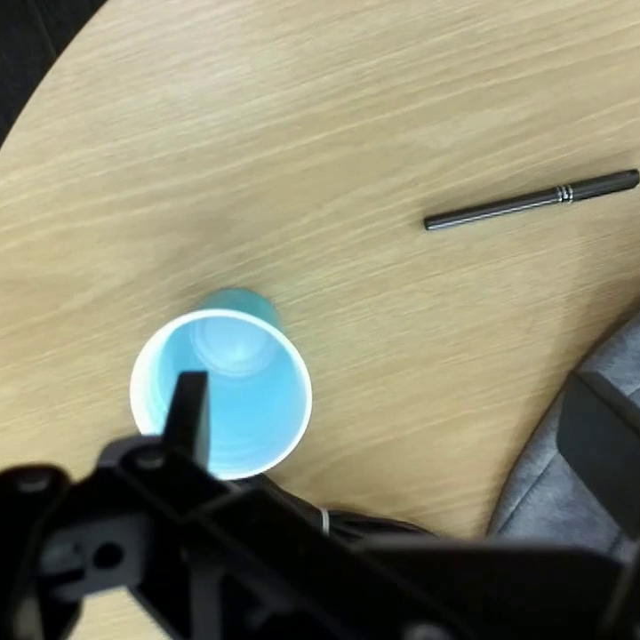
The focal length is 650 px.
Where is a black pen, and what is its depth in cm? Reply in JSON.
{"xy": [532, 201], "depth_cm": 41.8}
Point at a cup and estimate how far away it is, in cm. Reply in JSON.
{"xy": [260, 382], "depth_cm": 42.1}
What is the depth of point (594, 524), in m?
0.469
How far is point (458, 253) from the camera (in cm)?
43.8
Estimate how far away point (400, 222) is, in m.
0.433
